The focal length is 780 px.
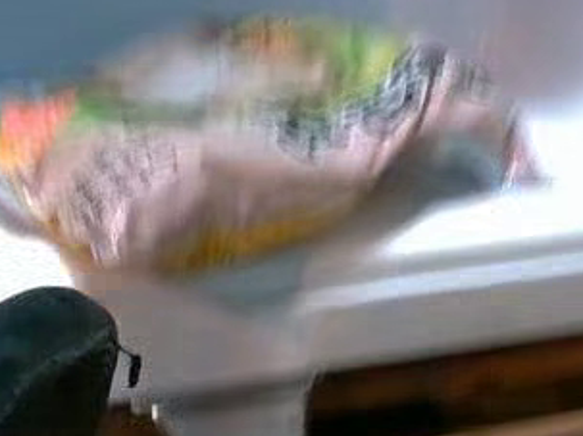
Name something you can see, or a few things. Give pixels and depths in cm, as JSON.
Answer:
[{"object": "packet", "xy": [220, 141], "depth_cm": 20.0}]

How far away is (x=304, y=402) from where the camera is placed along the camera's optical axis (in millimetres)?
204

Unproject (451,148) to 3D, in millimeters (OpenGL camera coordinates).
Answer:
(45, 19, -219)

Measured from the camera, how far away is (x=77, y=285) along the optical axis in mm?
186

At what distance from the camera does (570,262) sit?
219mm

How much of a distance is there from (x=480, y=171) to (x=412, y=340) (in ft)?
0.18

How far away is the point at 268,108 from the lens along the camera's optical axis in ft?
0.73

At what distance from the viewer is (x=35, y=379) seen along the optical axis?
0.07 m

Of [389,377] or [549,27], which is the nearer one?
[389,377]

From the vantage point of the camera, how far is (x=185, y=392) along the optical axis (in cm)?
19.5

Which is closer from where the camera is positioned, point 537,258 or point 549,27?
point 537,258

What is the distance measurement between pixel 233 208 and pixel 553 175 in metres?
0.13

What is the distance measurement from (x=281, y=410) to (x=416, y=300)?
4.6cm

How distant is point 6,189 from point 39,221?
0.054 ft

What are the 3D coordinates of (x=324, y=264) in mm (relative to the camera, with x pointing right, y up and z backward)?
(8, -12, -201)

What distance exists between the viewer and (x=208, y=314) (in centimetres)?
19.1

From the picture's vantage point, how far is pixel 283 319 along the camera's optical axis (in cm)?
19.7
